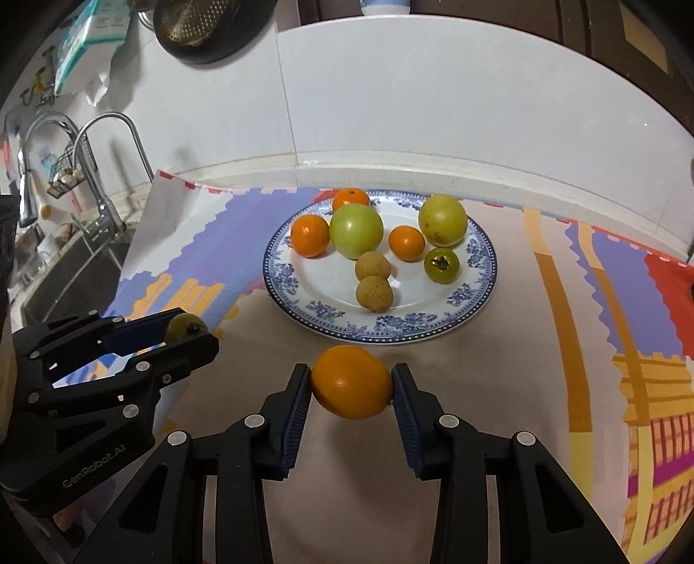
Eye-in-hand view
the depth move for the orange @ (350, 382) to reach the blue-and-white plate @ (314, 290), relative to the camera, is farther
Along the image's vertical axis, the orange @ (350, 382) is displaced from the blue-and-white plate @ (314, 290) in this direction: down.
